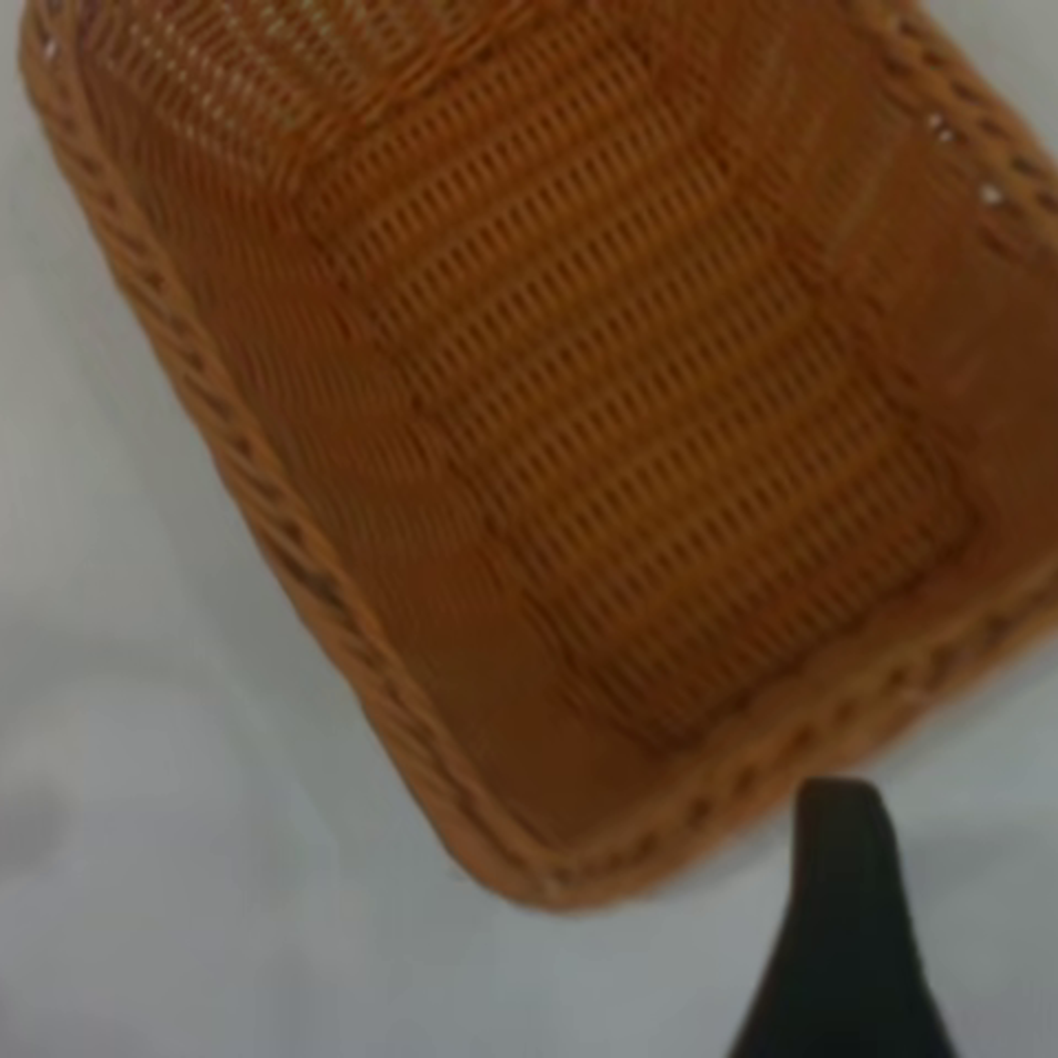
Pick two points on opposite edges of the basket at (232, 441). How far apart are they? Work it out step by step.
Real size ≈ 20.3 cm
Edges: (238, 506), (967, 63)
Apparent size = √((967 − 238)² + (506 − 63)²) = 853 px
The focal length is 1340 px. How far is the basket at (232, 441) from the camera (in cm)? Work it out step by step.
Depth = focal length × real size ÷ apparent size = 1340 × 20.3 ÷ 853 = 31.9 cm
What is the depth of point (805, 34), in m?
0.36
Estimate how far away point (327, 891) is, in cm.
38.0
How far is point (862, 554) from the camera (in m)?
0.38
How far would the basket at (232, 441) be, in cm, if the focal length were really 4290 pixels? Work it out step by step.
Depth = focal length × real size ÷ apparent size = 4290 × 20.3 ÷ 853 = 102.1 cm
